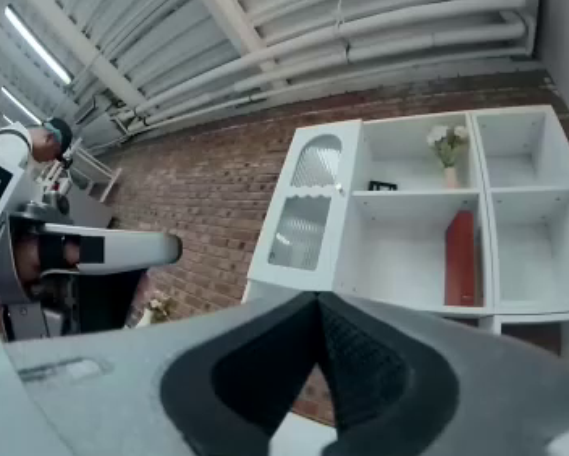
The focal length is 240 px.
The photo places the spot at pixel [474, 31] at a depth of 2.6 feet.
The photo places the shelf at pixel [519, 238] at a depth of 2.2 feet.
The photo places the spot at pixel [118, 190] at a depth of 9.3 feet.
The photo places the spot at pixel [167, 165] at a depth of 8.0 feet.
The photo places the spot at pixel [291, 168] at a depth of 3.3 feet.
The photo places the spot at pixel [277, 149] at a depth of 5.5 feet.
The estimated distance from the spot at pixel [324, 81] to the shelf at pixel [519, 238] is 5.1 feet.
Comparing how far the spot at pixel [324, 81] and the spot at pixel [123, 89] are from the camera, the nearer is the spot at pixel [324, 81].
